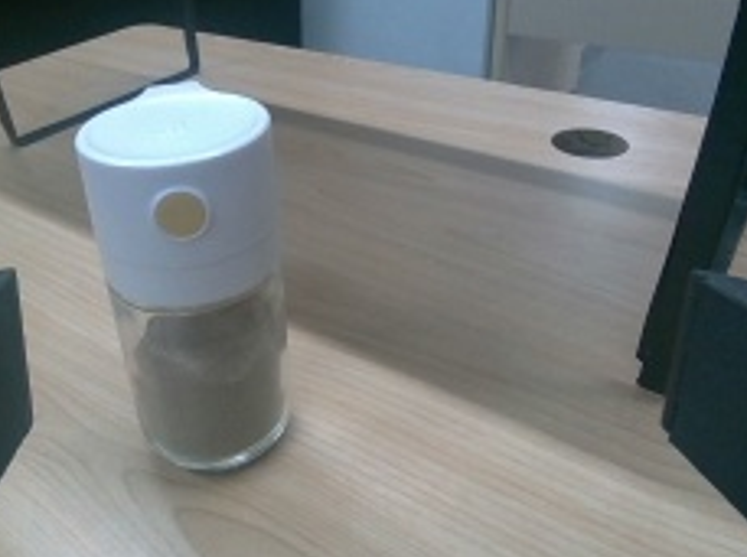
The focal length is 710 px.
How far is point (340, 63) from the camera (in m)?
0.858
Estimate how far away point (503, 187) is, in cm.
55.4
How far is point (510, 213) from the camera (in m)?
0.517
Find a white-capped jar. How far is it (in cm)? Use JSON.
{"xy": [187, 298], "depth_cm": 26.9}
